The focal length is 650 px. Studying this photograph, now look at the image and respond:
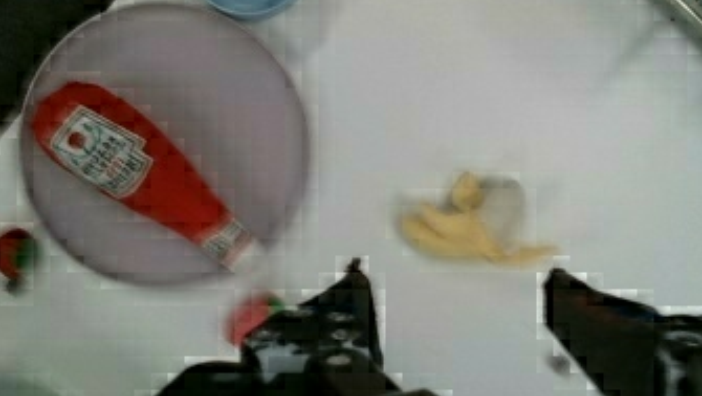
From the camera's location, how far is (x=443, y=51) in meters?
0.595

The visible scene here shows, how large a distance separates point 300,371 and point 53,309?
0.544 metres

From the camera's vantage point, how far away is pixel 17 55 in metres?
1.289

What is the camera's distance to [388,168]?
594 millimetres

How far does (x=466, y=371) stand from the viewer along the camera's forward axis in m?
0.598

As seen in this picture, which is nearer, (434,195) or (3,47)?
(434,195)

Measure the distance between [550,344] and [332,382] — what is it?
0.544 meters

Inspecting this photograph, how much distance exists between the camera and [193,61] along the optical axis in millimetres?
580

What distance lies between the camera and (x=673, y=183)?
0.608 m

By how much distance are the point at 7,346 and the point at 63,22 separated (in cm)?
90.1

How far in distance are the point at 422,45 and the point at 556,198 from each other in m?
0.188

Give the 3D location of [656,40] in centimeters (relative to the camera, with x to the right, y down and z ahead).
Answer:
(28.4, -14.6, 60.6)

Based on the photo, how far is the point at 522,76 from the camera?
1.964 ft

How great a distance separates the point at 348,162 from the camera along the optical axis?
59.4cm

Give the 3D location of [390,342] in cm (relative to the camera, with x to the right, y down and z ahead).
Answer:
(3.6, 13.2, 59.5)

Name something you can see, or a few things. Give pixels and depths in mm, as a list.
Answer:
- banana (470,225): 593 mm

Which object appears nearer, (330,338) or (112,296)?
(330,338)

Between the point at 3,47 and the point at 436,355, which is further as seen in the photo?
the point at 3,47
